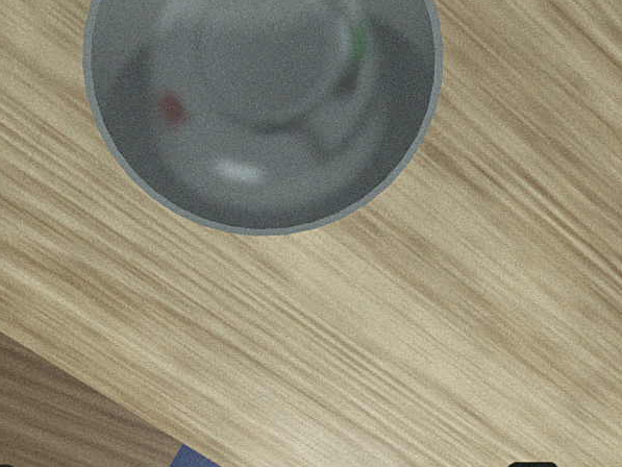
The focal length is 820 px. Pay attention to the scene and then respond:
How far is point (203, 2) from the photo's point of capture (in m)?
0.321

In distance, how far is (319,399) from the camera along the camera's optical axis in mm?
409

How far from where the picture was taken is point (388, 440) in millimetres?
422

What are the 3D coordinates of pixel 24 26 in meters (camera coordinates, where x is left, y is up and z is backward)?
(0.114, 0.082, -0.325)

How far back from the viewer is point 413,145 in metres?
0.312

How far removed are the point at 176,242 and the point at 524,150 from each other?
0.158 m

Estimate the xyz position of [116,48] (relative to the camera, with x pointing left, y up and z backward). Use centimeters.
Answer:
(7.3, 6.9, -30.6)

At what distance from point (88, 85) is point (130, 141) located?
0.029 meters

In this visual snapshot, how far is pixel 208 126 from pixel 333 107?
5.2 centimetres

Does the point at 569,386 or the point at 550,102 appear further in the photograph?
the point at 569,386

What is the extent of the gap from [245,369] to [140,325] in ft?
0.181

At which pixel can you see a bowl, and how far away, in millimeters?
[263,96], 338 millimeters

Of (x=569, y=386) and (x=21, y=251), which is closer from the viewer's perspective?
(x=21, y=251)

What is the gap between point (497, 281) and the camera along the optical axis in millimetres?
386

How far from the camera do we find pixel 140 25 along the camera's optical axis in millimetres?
312

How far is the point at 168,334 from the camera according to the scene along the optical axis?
388 millimetres

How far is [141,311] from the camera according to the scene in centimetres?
38.2
